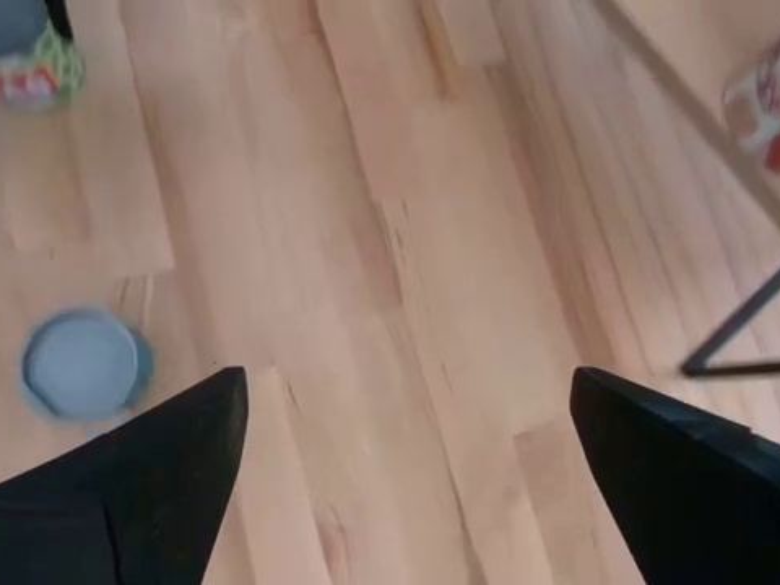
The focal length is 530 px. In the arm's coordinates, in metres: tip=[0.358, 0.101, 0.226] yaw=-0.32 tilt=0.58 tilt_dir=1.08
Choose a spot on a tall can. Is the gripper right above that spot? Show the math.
Tall can: at (2, 33)
Spot straight below the gripper: (343, 401)
Gap right in the picture ≈ -0.204 m
Gap up in the picture ≈ 0.206 m
Picture right, in the arm's axes = (cos(yaw), sin(yaw)) = (cos(-0.32), sin(-0.32)) = (0.949, -0.315)
Picture up, in the arm's axes = (-sin(yaw), cos(yaw)) = (0.315, 0.949)
Move = gap right × picture right + gap up × picture up = -0.204 × (0.949, -0.315) + 0.206 × (0.315, 0.949) = (-0.129, 0.260) m
Goal = tip + move = (0.358, 0.101) + (-0.129, 0.260) = (0.229, 0.361) m
Distance to move = √((-0.129)² + 0.260²) = 0.290 m
Lined up (within 0.02 m)? 0.290 ≥ 0.02, so no
